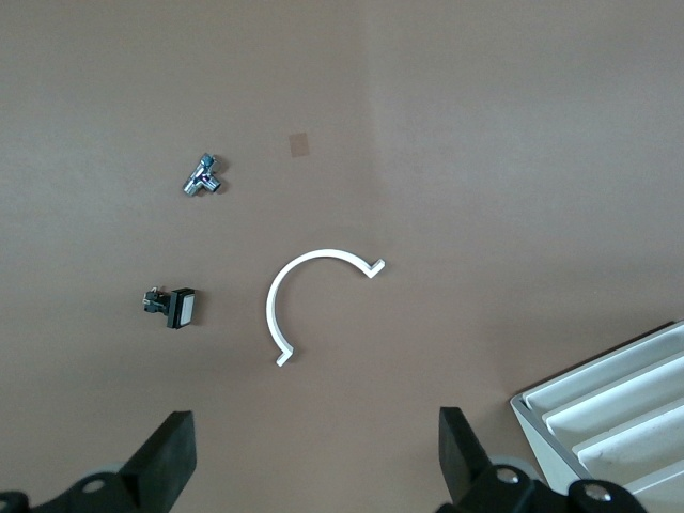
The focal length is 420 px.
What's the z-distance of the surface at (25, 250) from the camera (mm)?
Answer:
555 mm
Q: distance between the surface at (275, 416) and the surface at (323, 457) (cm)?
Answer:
9.3 cm
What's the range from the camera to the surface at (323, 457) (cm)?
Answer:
59.3 cm
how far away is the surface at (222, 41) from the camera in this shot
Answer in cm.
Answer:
53.1 cm
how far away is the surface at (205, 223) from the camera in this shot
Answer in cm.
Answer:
55.5 cm
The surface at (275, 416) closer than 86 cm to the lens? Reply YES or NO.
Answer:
YES
